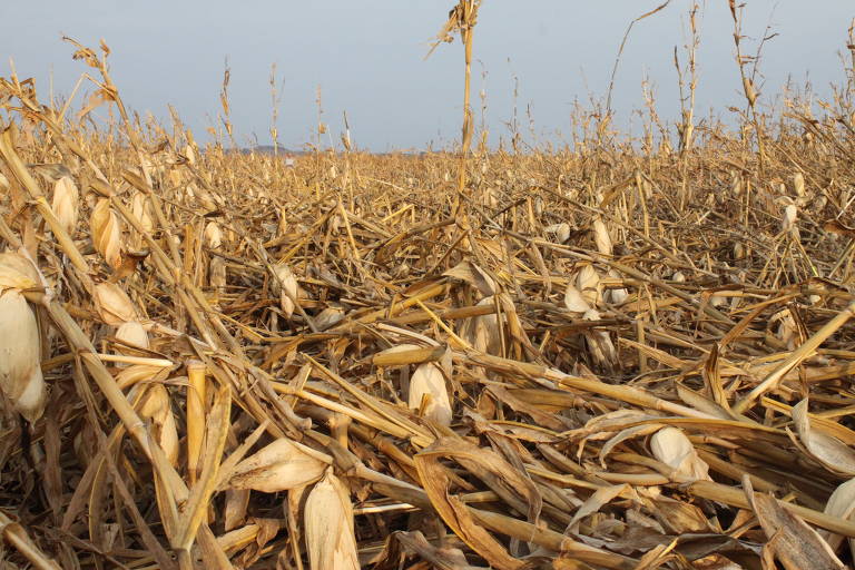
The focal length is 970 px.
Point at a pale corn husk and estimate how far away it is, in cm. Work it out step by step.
Location: (279, 468)
Edges: (228, 480), (331, 458)
Apparent span = √((331 − 228)² + (480 − 458)²) = 105 px
True span ≈ 19.0 cm
Depth = focal length × true span / apparent span = 970 × 19.0 / 105 = 175.5 cm
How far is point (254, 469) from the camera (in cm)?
175.0
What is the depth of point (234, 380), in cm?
182.8
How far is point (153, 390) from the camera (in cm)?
183.7
